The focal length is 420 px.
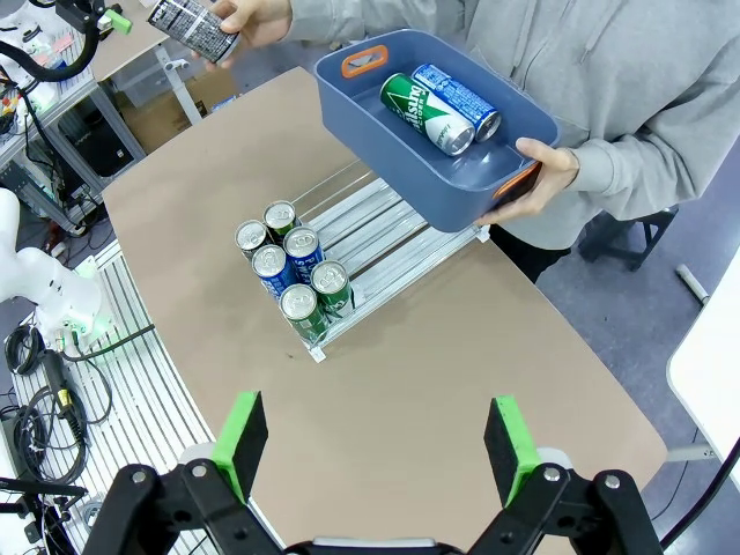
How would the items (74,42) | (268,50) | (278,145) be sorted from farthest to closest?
(268,50) > (74,42) > (278,145)

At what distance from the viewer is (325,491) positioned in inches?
23.18

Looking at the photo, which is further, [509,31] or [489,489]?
[489,489]

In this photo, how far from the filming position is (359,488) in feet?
1.931

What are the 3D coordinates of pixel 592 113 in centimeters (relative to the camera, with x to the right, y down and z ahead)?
(30.4, -23.4, 47.4)

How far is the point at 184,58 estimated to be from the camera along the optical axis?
1.606 meters

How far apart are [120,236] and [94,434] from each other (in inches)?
17.92

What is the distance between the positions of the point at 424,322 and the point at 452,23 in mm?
504

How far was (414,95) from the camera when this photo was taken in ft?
1.612

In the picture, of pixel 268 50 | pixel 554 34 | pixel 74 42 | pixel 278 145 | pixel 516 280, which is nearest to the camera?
pixel 554 34

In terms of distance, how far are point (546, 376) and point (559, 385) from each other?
0.028 metres

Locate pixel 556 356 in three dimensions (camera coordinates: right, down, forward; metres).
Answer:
(0.316, 0.119, 0.646)

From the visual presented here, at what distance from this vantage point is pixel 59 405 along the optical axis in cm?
74.7

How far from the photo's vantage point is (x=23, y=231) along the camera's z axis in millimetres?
1902

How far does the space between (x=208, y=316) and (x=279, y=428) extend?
0.241 m

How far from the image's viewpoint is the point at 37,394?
77.4 cm

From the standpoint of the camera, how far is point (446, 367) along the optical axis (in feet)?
2.143

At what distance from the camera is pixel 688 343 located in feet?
2.084

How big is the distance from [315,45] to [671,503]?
3.070m

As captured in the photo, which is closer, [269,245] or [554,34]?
[554,34]

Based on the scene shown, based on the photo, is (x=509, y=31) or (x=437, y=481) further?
(x=437, y=481)

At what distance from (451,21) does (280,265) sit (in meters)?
0.481

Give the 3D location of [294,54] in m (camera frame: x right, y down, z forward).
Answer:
(-0.458, -1.417, 2.250)
